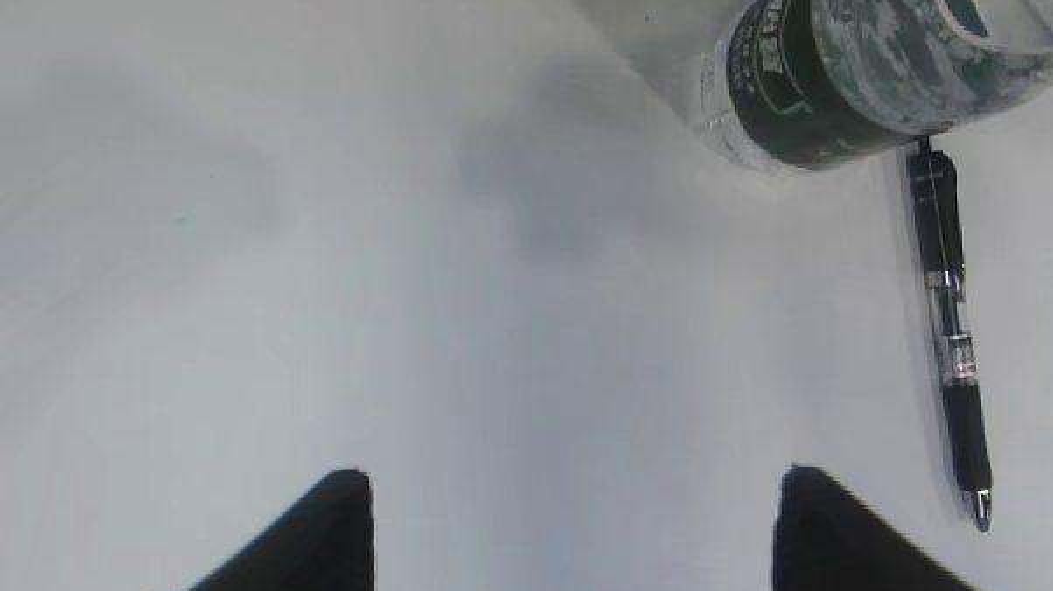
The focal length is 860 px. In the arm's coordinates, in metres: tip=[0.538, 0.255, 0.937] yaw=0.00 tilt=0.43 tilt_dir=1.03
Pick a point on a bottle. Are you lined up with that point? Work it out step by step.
Bottle: pixel (927, 21)
Spot straight below the gripper: (456, 399)
Error right in the picture ~ 0.089 m
Error up in the picture ~ 0.092 m
Picture right, in the arm's axes = (cos(yaw), sin(yaw)) = (cos(0.00), sin(0.00)) = (1.000, 0.000)
Picture up, in the arm's axes = (-sin(yaw), cos(yaw)) = (0.000, 1.000)
Move = error right * picture right + error up * picture up = 0.089 * (1.000, 0.000) + 0.092 * (0.000, 1.000) = (0.089, 0.092) m
Target = tip + move = (0.538, 0.255) + (0.089, 0.092) = (0.627, 0.347) m
Distance to move = sqrt(0.089**2 + 0.092**2) = 0.128 m
Lined up (within 0.02 m)? 0.128 >= 0.02, so no
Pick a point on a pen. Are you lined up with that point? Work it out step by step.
Pen: pixel (931, 166)
Spot straight below the gripper: (456, 399)
Error right in the picture ~ 0.168 m
Error up in the picture ~ 0.080 m
Picture right, in the arm's axes = (cos(yaw), sin(yaw)) = (cos(0.00), sin(0.00)) = (1.000, 0.000)
Picture up, in the arm's axes = (-sin(yaw), cos(yaw)) = (0.000, 1.000)
Move = error right * picture right + error up * picture up = 0.168 * (1.000, 0.000) + 0.080 * (0.000, 1.000) = (0.168, 0.080) m
Target = tip + move = (0.538, 0.255) + (0.168, 0.080) = (0.706, 0.335) m
Distance to move = sqrt(0.168**2 + 0.080**2) = 0.186 m
Lined up (within 0.02 m)? 0.186 >= 0.02, so no
